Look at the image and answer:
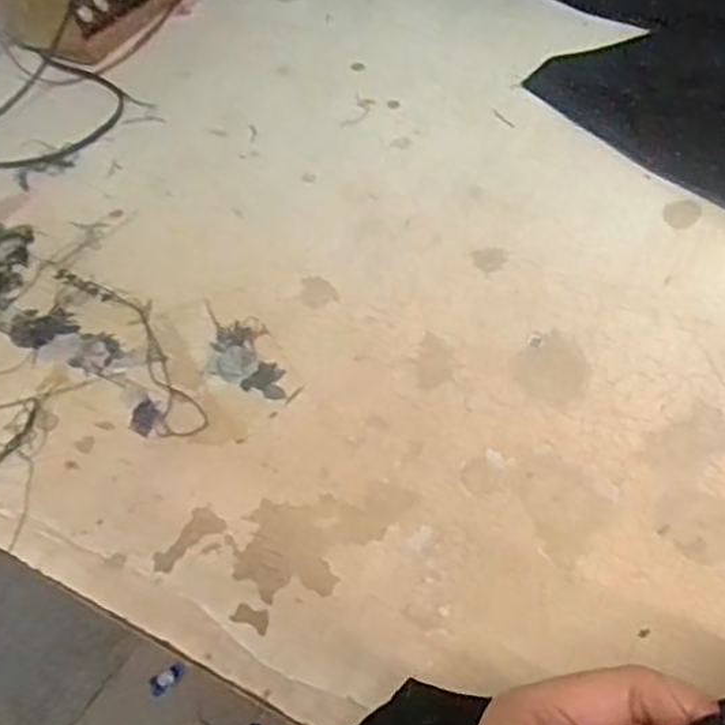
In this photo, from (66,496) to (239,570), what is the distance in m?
0.102

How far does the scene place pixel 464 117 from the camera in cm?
58.0

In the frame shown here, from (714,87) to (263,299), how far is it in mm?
351

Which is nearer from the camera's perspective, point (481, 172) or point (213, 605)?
point (213, 605)

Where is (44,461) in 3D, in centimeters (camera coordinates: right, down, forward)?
(-16.2, 5.2, 43.0)

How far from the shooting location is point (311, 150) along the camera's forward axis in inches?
22.57

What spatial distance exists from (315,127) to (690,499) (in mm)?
377

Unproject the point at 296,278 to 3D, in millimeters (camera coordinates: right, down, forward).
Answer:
(-38, -50, 493)

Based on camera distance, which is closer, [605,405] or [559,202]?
[605,405]

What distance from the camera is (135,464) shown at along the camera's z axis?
0.424 metres

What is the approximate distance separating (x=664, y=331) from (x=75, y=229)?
371mm

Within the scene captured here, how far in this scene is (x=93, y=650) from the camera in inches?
40.62

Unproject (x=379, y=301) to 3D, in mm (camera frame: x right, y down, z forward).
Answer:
(12, -35, 472)

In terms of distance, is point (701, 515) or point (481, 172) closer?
point (701, 515)

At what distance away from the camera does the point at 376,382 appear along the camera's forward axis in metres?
0.434

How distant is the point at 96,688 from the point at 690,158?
0.969m

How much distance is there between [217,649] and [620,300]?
28.7 centimetres

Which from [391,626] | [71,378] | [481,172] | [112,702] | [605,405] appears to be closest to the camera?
[391,626]

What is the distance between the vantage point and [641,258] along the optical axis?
46.7 cm

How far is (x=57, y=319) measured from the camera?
491mm

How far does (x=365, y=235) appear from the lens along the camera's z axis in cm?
50.7

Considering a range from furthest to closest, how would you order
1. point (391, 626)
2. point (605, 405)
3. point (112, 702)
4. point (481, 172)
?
1. point (112, 702)
2. point (481, 172)
3. point (605, 405)
4. point (391, 626)

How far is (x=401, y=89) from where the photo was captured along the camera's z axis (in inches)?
24.00
